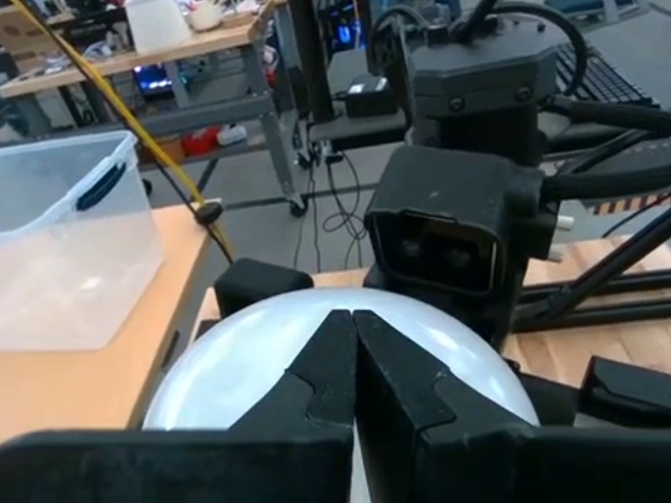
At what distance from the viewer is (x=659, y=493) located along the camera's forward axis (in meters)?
0.038

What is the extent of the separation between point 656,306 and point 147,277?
2.851 feet

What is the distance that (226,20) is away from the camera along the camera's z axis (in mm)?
2357

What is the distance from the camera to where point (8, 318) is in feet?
2.621

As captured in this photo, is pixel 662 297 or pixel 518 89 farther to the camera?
pixel 662 297

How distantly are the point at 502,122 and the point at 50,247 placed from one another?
0.681 m

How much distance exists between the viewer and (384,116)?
111.1cm

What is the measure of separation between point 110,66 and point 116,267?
1.734m

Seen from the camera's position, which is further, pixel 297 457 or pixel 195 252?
pixel 195 252

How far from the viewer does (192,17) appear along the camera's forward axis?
7.568 ft

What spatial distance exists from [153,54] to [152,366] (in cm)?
185.3

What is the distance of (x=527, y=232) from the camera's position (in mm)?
187

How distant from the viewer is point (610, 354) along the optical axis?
2.175 ft

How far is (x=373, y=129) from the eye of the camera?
109.8 centimetres

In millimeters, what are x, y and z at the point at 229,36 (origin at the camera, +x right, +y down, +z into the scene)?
(-472, -958, 2140)

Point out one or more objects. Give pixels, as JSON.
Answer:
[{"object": "white globe", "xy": [264, 351]}]

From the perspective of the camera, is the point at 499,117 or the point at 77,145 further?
the point at 77,145

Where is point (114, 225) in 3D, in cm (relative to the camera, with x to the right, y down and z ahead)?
(-39.2, -4.6, 84.2)
